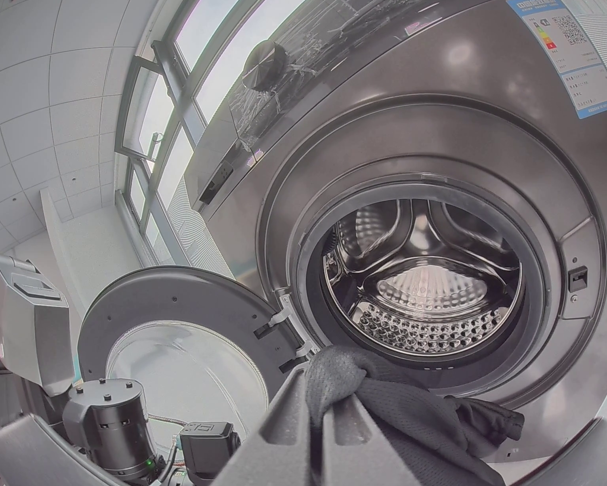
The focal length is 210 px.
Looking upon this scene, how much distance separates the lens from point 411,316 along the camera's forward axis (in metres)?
0.485

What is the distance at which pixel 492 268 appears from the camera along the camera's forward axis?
359 mm

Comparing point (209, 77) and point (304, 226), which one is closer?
point (304, 226)

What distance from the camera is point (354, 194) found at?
203mm

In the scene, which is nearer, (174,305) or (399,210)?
(174,305)

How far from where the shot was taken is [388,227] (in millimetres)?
478

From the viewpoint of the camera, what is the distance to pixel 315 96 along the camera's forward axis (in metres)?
0.178

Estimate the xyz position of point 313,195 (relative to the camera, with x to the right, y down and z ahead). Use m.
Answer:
(0.011, -0.056, 0.239)

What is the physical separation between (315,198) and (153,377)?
0.365 m

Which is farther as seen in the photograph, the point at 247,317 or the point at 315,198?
the point at 247,317

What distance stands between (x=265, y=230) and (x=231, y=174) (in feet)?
0.321

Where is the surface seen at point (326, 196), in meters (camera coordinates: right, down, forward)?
(0.026, -0.053, 0.228)

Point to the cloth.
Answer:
(420, 420)

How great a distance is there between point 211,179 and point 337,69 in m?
0.241

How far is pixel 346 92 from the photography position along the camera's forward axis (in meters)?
0.162

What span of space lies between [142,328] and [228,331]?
0.471 ft

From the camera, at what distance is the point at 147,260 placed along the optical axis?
10.153 feet

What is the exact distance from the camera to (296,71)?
0.171 meters
